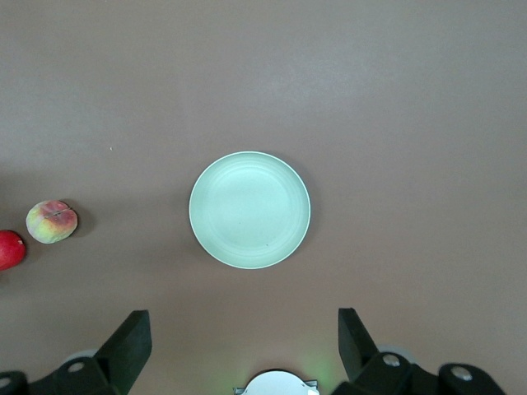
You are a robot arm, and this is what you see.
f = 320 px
The span of the green plate at pixel <249, 209> from edge to edge is two hundred twenty-two millimetres.
From the red apple at pixel <11, 244> to the green plate at pixel <249, 209> it is four hundred forty-eight millimetres.
